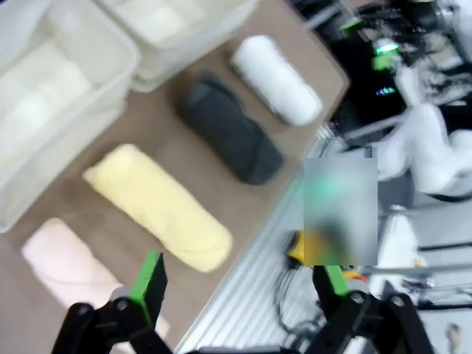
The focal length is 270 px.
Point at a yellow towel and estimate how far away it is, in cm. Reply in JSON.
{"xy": [127, 177], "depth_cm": 31.9}
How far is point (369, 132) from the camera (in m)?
1.843
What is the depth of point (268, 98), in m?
0.536
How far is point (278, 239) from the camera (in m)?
0.701
